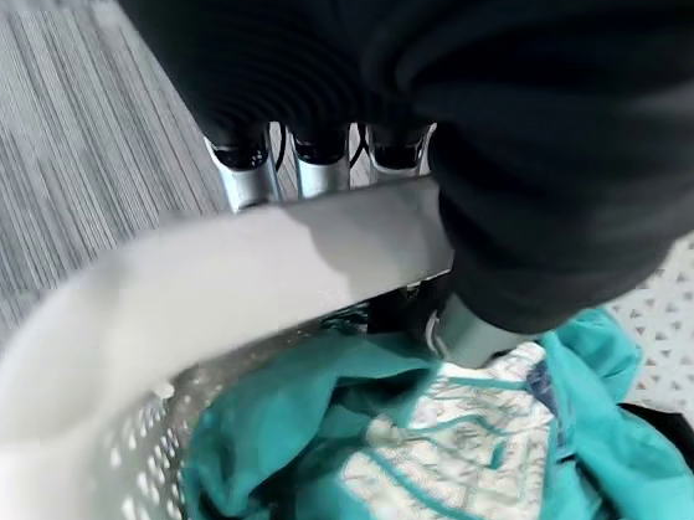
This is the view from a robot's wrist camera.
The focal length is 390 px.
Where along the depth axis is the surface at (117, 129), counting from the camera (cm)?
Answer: approximately 64.5 cm
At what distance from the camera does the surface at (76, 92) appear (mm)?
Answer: approximately 633 mm
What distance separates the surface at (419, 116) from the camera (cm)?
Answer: approximately 7.7 cm
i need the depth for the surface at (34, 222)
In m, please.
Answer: approximately 0.582 m
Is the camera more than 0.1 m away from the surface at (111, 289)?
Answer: no
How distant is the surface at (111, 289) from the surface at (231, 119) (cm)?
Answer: approximately 4.2 cm
